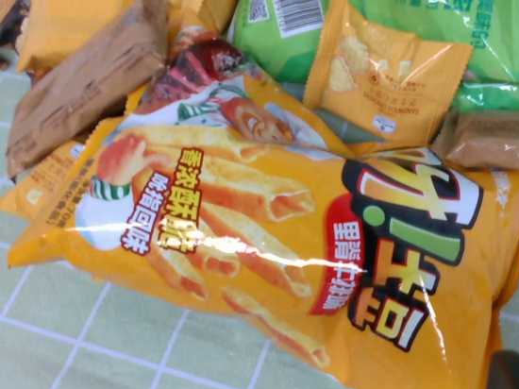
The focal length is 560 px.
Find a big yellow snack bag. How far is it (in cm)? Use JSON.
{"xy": [274, 227], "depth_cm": 23.9}
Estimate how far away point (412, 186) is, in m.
0.255
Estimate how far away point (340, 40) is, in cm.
33.4
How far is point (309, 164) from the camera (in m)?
0.249
